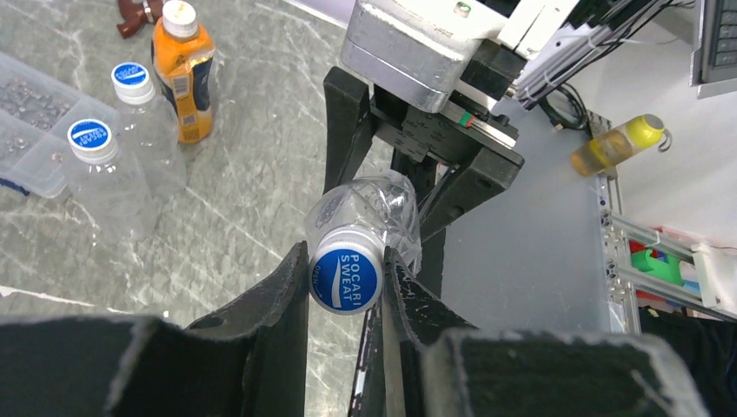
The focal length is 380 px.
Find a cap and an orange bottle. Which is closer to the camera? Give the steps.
Cap: pixel (346, 273), depth ≈ 13.3 cm
Orange bottle: pixel (182, 45), depth ≈ 38.3 cm
Depths: 13.3 < 38.3
Closer: cap
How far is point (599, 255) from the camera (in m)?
0.787
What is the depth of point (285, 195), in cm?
57.0
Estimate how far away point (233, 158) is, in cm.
56.0
